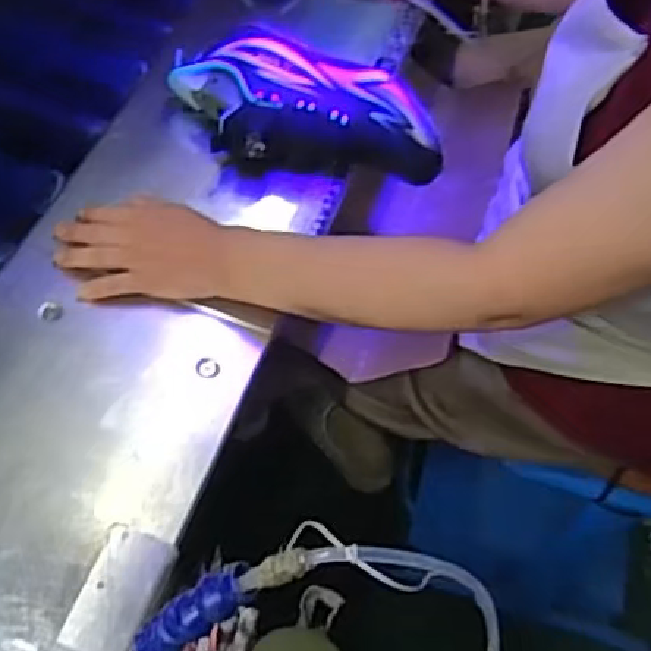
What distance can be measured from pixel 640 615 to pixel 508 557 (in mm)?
299

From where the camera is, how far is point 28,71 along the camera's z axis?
101.7 centimetres

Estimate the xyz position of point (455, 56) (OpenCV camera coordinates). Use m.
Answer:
(0.187, -0.397, 1.241)

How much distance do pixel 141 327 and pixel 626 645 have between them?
37.04 inches

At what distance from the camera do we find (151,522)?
599mm

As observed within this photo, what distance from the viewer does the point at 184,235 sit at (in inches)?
27.87

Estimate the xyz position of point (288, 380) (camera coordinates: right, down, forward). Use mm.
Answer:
(-64, 87, 1375)

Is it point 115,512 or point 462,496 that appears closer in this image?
point 115,512

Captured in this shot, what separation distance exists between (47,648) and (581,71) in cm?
55.2

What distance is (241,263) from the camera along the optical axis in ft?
2.296

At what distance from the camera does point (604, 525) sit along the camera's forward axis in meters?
1.238

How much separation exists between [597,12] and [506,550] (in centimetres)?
83.1

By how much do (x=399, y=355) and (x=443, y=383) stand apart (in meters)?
0.069

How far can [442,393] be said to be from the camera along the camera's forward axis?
0.885 m

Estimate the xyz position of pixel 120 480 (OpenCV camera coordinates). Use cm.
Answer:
(-15.2, 11.3, 61.9)

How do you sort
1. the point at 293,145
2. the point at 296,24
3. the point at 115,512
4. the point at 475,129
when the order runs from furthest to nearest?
the point at 475,129
the point at 296,24
the point at 293,145
the point at 115,512

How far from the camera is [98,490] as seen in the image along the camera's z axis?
2.010 ft

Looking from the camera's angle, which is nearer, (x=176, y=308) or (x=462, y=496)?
(x=176, y=308)

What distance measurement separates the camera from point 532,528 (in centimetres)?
124.7

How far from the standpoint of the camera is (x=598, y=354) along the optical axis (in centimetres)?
75.3

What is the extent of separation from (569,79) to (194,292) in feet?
1.118

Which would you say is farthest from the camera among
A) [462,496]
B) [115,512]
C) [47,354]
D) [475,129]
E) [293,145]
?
[462,496]

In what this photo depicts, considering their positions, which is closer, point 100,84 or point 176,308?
point 176,308
